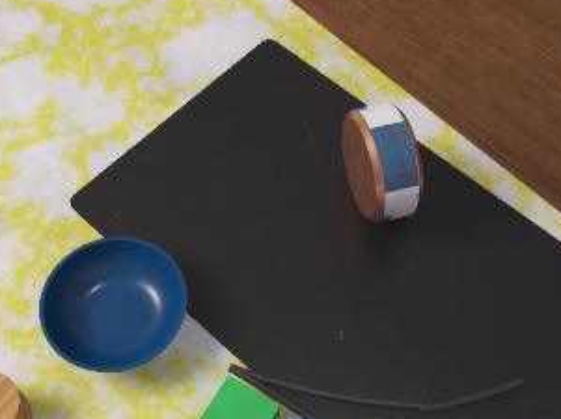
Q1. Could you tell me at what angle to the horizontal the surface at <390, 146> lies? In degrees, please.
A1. 18

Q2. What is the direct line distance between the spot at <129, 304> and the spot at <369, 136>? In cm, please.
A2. 21

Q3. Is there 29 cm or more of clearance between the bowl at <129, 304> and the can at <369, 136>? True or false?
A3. False

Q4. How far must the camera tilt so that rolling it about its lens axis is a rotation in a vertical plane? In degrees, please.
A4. 60

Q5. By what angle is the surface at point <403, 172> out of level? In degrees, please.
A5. 45

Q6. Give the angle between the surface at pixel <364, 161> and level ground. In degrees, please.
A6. 88

